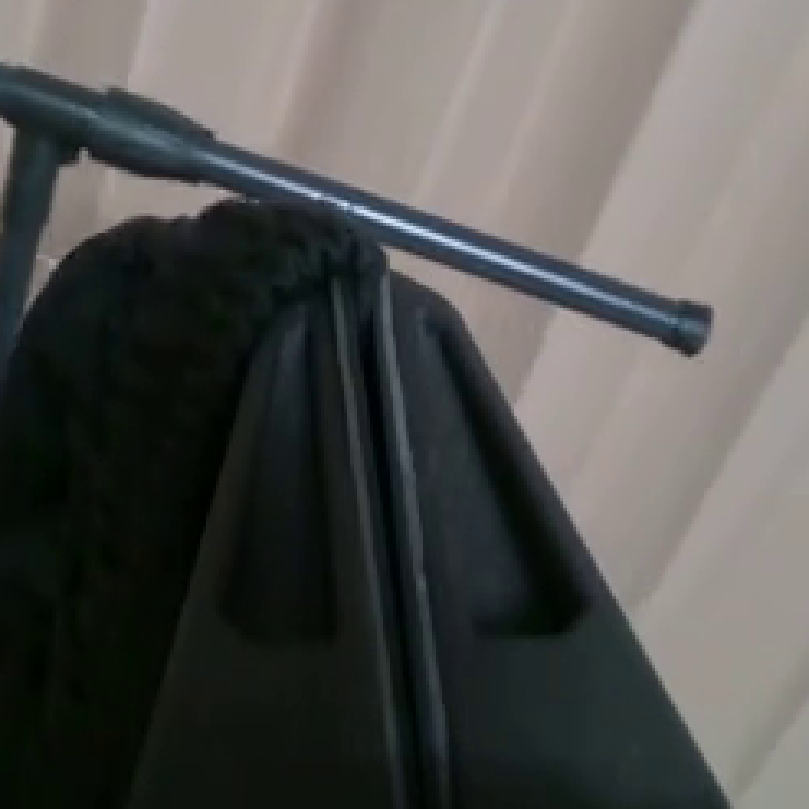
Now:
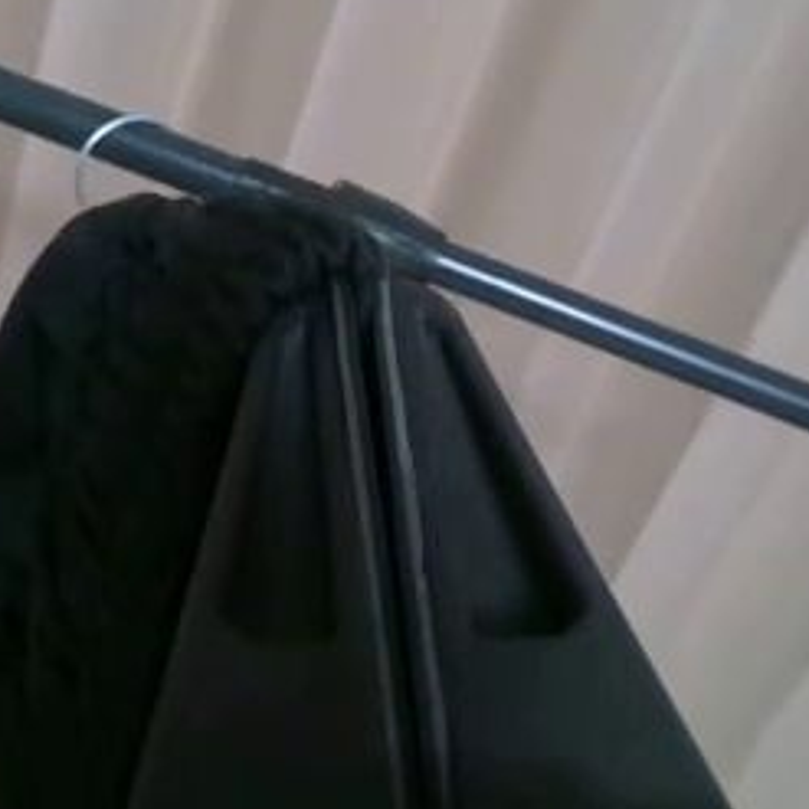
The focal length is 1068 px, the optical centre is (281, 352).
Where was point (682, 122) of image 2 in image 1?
[510, 38]
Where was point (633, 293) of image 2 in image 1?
[476, 209]
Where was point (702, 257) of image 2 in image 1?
[539, 171]
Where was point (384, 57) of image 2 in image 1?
out of view
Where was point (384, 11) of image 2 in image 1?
out of view
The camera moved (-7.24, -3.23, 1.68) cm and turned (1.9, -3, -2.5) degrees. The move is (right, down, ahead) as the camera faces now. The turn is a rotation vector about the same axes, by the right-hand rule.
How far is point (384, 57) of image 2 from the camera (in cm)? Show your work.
Match in image 1: out of view, so can't triangulate
Estimated depth ~ 80.6 cm
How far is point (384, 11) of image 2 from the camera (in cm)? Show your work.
Match in image 1: out of view, so can't triangulate
Estimated depth ~ 78.8 cm
